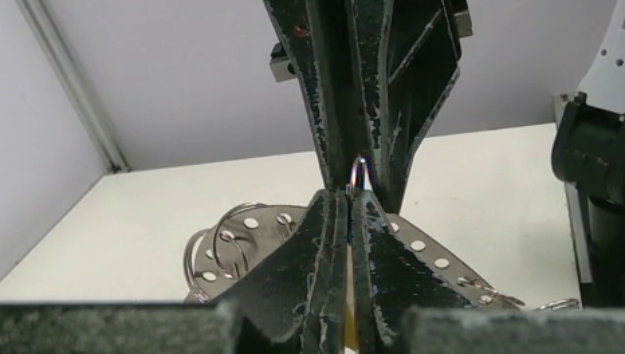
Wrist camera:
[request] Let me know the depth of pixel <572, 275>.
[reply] 50.3 centimetres
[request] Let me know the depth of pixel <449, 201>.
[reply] 64.2 centimetres
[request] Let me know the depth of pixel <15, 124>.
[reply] 83.4 centimetres
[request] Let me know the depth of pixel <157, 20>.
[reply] 84.3 centimetres
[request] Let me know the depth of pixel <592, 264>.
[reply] 49.5 centimetres
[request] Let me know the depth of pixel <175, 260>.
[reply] 69.0 centimetres
